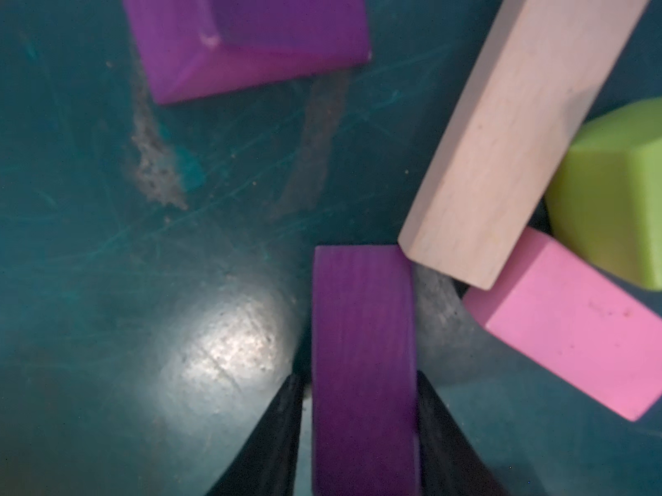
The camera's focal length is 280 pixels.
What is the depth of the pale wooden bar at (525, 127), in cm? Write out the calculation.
Actual size ≈ 2.7 cm
Edge pixels: (462, 92), (566, 150)
Apparent size = √((566 - 462)² + (150 - 92)²) = 119 px
Depth = focal length × actual size / apparent size = 280 × 2.7 / 119 = 6.4 cm
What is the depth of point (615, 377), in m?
0.081
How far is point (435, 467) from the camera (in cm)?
7.1
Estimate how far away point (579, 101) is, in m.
0.062
